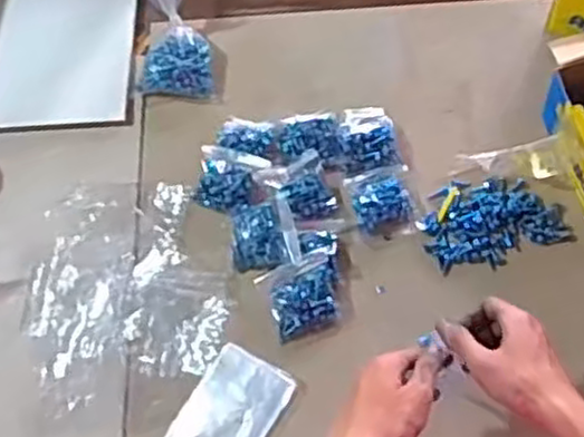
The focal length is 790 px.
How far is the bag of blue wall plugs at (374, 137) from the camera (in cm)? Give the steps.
Endpoints: (370, 107), (370, 172)
True size ≈ 7.1 cm
Size in the image = 172 - 107 = 65 px
Depth = focal length · true size / size in the image = 790 · 7.1 / 65 = 86.3 cm
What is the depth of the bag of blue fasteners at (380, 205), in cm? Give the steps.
Endpoints: (373, 170), (390, 237)
True size ≈ 7.3 cm
Size in the image = √((390 - 373)² + (237 - 170)²) = 69 px
Depth = focal length · true size / size in the image = 790 · 7.3 / 69 = 83.6 cm
